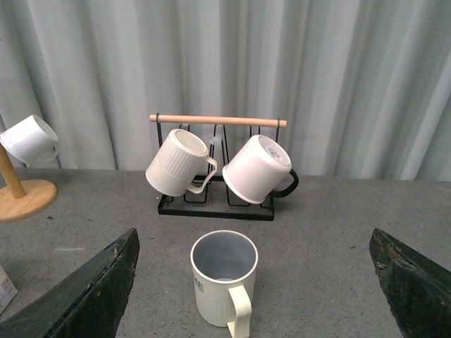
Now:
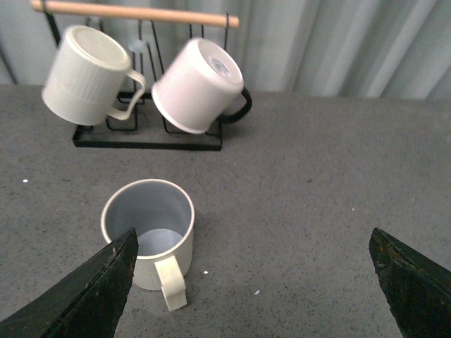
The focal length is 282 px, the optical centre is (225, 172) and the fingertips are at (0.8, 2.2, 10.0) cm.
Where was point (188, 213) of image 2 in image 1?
[252, 258]
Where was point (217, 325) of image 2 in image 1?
out of view
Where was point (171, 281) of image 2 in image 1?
[241, 302]
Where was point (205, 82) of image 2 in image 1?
[263, 164]
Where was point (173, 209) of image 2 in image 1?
[238, 258]
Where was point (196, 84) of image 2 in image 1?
[256, 165]
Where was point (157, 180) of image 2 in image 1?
[228, 231]
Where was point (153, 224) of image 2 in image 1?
[220, 273]
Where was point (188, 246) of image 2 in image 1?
[252, 283]
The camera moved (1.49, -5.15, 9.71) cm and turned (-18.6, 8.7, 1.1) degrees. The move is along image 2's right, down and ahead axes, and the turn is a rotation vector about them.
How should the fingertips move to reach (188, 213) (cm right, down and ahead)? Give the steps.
Same point in image 1: (252, 258)
Lens distortion: small
Corrected for the turn = (252, 258) rotated by (18.6, -8.7, -1.1) degrees = (209, 164)
Parallax in y = 164 - 213 = -49 px
Pixels from centre = 164 - 172 = -8 px
Depth = (focal length · move down - pixels from centre · move ahead) / parallax = (282 · (-5.15) - (-8) · 9.71) / (-49) = (-1452.3 - (-77.68)) / (-49) = -1374.62 / (-49) = 28.1 cm
Right of the camera = (x - centre x) · depth / focal length = (188 - 225) · 28.1 / 282 = -3.7 cm
Down from the camera = (y - centre y) · depth / focal length = (213 - 172) · 28.1 / 282 = 4.1 cm
From the fingertips = (right, down, depth) - fingertips = (-3.7, 4.1, 28.1) - (0.8, 2.2, 10.0) = (-4.5, 1.9, 18.1) cm
Between the fingers? no
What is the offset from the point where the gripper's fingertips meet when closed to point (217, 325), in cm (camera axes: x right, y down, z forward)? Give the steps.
Same point in image 1: out of view, so can't triangulate
Depth by eye ≈ 28.4 cm
Right of the camera ≈ -0.9 cm
Down from the camera ≈ 15.6 cm
From the fingertips = (right, down, depth) - fingertips = (-0.9, 15.6, 28.4) - (0.8, 2.2, 10.0) = (-1.7, 13.4, 18.4) cm
Between the fingers? no
